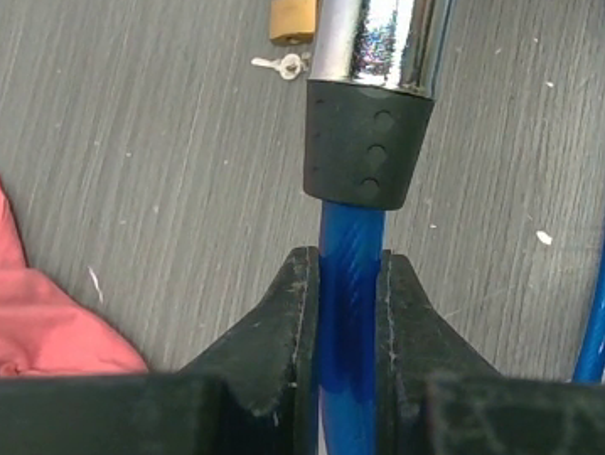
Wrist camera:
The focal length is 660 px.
**Question:** Could you check which is nearer to the camera, point [349, 54] or point [310, 24]? Tell me briefly.
**Answer:** Point [349, 54], I think.

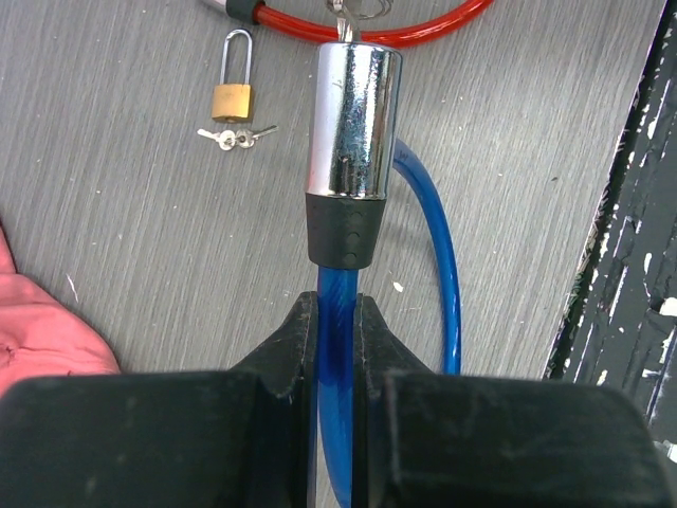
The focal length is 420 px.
**Question:** Could you check which is nearer to the camera, point [71, 295] or point [660, 376]? Tell me briefly.
**Answer:** Point [660, 376], I think.

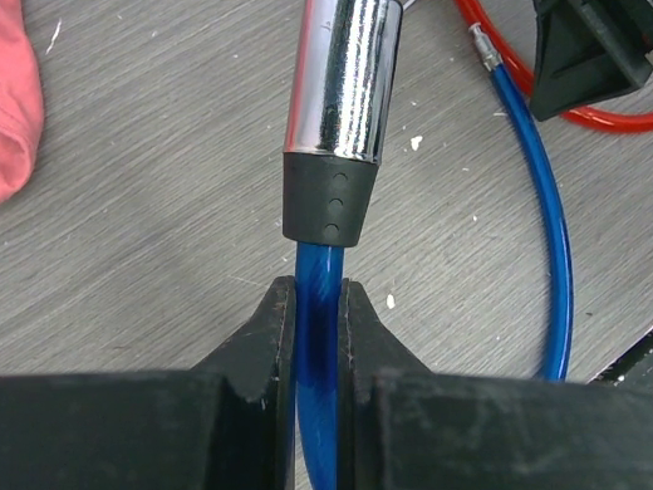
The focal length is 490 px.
**Question:** Could you check which is nearer to the camera, point [121, 358] or point [294, 25]? Tell me briefly.
**Answer:** Point [121, 358], I think.

